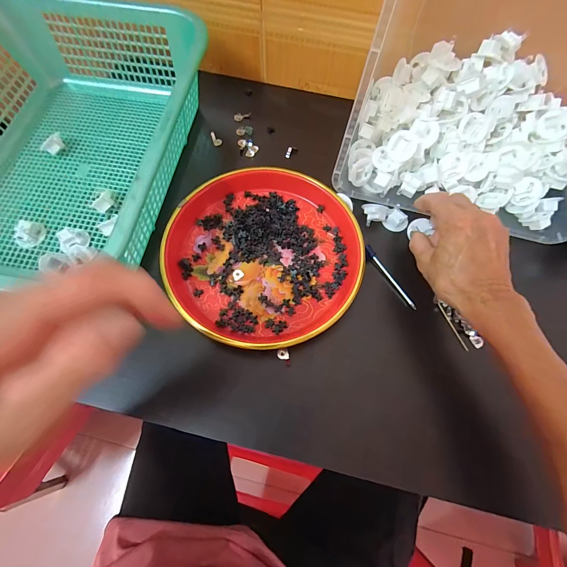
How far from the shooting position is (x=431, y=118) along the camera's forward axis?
353 mm

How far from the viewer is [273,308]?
0.329 meters

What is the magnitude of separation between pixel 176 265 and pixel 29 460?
0.657 m

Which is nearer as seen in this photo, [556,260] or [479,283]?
[479,283]

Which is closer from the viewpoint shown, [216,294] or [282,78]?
[216,294]

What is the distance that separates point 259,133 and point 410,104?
0.199 metres

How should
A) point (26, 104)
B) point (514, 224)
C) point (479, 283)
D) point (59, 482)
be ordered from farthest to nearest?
point (59, 482)
point (26, 104)
point (514, 224)
point (479, 283)

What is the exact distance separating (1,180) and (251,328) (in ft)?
1.266

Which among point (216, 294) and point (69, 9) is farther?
point (69, 9)

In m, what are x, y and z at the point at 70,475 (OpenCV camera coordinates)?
(-0.678, 0.610, 0.952)

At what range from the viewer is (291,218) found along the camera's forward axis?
0.369 m

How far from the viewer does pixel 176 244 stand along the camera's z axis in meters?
0.342

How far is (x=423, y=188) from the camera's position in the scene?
355 millimetres

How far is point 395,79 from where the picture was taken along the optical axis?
376 millimetres

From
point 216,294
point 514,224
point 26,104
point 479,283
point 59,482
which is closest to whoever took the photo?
point 479,283

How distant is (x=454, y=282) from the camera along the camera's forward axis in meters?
0.269

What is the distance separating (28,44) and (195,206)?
1.043 ft

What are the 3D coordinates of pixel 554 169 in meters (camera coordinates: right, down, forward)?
(0.323, -0.136, 0.356)

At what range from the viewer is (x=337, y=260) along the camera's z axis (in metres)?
0.351

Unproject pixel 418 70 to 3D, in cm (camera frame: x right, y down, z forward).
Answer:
(16.1, -25.5, 35.7)

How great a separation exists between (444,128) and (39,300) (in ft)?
1.368

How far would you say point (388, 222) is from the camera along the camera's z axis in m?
0.373

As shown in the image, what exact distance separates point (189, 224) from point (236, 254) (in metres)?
0.069
